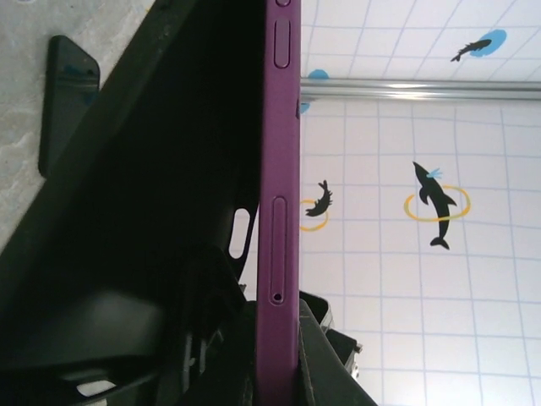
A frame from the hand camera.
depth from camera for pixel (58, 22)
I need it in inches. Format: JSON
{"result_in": 13.5}

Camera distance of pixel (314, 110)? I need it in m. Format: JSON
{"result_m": 0.746}

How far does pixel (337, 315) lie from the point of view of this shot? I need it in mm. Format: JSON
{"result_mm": 641}

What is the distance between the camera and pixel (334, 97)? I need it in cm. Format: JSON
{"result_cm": 74.2}

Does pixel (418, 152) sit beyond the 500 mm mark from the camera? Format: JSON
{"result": true}

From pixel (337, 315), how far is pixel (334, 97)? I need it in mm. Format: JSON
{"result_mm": 466}

